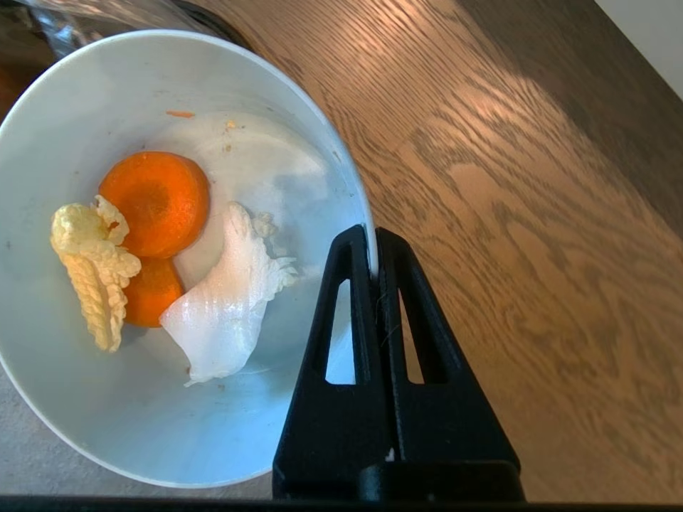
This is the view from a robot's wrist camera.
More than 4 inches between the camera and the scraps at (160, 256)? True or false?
true
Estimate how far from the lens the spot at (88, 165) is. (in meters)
0.149 meters
